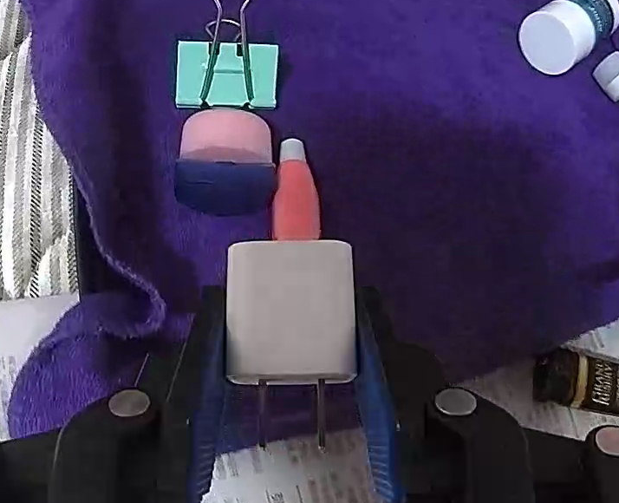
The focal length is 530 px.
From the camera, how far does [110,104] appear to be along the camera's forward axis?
176 millimetres

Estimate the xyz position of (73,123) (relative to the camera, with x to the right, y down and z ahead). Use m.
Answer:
(-0.078, -0.040, 0.160)

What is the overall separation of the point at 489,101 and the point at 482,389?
0.454 ft

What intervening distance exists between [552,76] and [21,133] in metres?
0.269

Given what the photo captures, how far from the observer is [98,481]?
62 mm

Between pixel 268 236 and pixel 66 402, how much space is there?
0.095 meters

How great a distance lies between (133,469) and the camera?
0.071 meters

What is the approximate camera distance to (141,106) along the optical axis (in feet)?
0.656

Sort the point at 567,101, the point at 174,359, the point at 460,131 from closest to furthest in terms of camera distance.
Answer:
1. the point at 174,359
2. the point at 460,131
3. the point at 567,101

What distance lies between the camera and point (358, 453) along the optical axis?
175 mm

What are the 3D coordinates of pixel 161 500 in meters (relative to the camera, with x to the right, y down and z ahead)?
(-0.020, 0.036, 0.068)

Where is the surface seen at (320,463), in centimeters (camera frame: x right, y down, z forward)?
(0.4, 7.2, 17.1)

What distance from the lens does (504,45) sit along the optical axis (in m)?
0.263

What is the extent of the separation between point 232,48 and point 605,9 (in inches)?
8.59

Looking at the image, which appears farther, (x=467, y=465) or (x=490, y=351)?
(x=490, y=351)

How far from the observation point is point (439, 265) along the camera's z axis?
0.667ft

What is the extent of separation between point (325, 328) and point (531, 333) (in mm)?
127

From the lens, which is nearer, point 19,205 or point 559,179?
point 19,205

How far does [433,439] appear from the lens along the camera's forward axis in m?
0.077

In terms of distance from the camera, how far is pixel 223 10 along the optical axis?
228mm

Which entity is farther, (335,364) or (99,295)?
(99,295)

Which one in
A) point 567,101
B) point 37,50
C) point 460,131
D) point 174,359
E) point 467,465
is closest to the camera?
point 467,465

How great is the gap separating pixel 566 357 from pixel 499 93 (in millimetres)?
135
